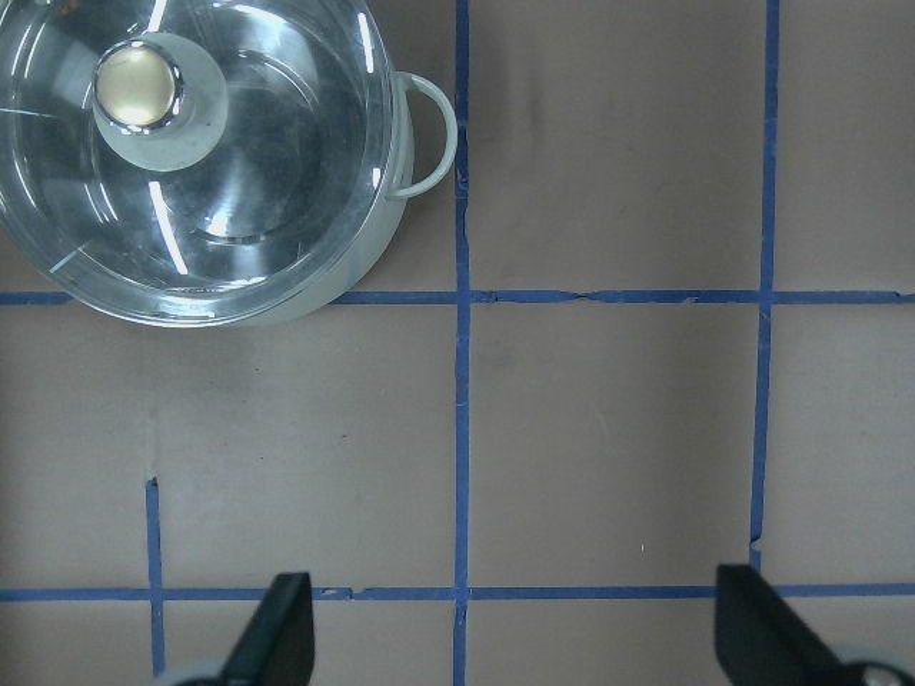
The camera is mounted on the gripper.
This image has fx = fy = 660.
What left-right shift would put the TCP in line with the lid at column 195, row 146? [centimetres]
Left 14.6 cm

How far is the lid at column 195, row 146 beyond where the jaws currently end, along the gripper axis? [centimetres]
18.9 cm

I'd like to know the vertical offset, gripper frame, from my fingers' line to the lid at column 195, row 146. [centimetres]
Up 13.6 cm

